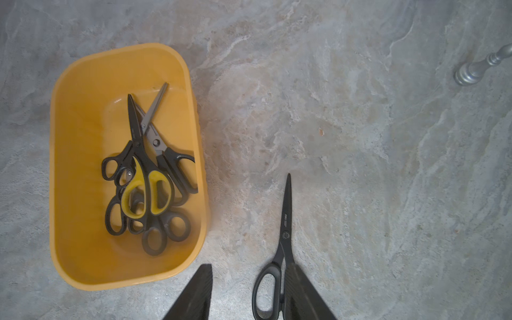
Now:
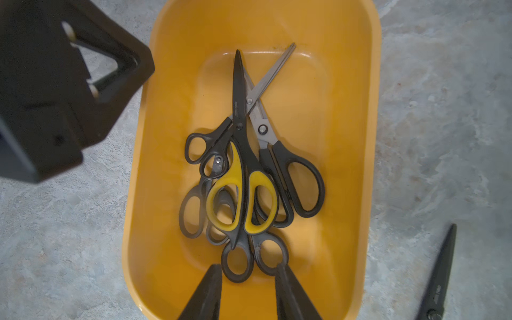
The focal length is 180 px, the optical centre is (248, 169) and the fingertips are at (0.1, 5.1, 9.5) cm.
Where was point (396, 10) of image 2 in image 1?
[234, 50]
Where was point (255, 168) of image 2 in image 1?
[152, 169]
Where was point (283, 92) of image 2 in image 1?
[167, 114]
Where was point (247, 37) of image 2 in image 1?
[134, 84]
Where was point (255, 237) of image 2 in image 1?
[163, 218]
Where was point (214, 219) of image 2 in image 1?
[130, 214]
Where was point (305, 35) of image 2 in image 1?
[171, 75]
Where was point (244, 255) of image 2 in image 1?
[159, 234]
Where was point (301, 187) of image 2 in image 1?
[189, 174]
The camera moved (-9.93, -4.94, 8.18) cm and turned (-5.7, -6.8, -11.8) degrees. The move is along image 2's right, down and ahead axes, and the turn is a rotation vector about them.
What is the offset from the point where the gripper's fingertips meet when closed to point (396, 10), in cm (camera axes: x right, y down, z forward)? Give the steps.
Match in image 1: (234, 50)
Lens distortion: small
With the camera's turn undone = (234, 50) rotated by (5.7, 6.8, 11.8) degrees = (284, 23)
Disparity in x = 284 - 396 = -112 px
Pixels from centre = 284 - 248 = 36 px
Depth = (focal length * move right - pixels from centre * move ahead) / disparity = (180 * (-9.93) - 36 * 8.18) / (-112) = (-1787.4 - 294.48) / (-112) = -2081.88 / (-112) = 18.6 cm
Right of the camera ~ 15.4 cm
Down from the camera ~ -15.4 cm
From the fingertips = (right, down, depth) - fingertips = (15.4, -15.4, 18.6) - (0.1, 5.1, 9.5) = (15.3, -20.5, 9.1) cm
Between the fingers? no
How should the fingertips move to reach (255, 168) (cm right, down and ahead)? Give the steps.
Match in image 1: (152, 169)
Lens distortion: small
With the camera's turn undone = (152, 169) rotated by (5.7, 6.8, 11.8) degrees = (181, 135)
Disparity in x = 181 - 255 = -74 px
Pixels from centre = 181 - 248 = -67 px
Depth = (focal length * move right - pixels from centre * move ahead) / disparity = (180 * (-9.93) - (-67) * 8.18) / (-74) = (-1787.4 - (-548.06)) / (-74) = -1239.34 / (-74) = 16.7 cm
Right of the camera = (x - centre x) * depth / focal length = (255 - 248) * 16.7 / 180 = 0.6 cm
Down from the camera = (y - centre y) * depth / focal length = (168 - 169) * 16.7 / 180 = -0.1 cm
From the fingertips = (right, down, depth) - fingertips = (0.6, -0.1, 16.7) - (0.1, 5.1, 9.5) = (0.5, -5.2, 7.2) cm
Between the fingers? no
